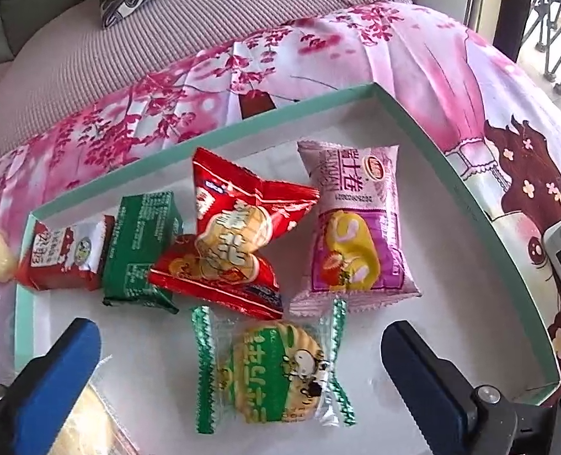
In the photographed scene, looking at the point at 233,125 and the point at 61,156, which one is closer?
the point at 233,125

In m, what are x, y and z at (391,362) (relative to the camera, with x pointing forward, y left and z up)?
(0.100, -0.037, -0.043)

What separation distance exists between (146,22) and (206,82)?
0.665 feet

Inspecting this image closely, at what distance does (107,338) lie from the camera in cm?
18.7

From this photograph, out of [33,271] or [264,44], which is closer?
[33,271]

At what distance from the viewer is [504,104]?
24.1 cm

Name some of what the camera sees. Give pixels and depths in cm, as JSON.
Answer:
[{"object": "purple roll pack", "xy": [356, 234], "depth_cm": 16.2}, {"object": "green biscuit pack", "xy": [273, 377], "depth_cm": 14.5}]

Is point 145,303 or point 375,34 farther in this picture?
point 375,34

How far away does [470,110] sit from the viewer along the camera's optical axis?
0.24 m

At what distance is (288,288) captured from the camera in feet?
0.61

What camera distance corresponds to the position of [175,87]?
308 mm

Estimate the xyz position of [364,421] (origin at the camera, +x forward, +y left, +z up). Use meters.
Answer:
(0.149, -0.046, -0.098)

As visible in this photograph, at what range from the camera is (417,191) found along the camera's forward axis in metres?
0.21

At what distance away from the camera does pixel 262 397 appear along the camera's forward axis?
0.14m

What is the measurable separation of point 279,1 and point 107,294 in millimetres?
408

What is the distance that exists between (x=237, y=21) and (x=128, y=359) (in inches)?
15.20

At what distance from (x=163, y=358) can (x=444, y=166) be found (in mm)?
203

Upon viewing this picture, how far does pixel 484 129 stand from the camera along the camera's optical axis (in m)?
0.23
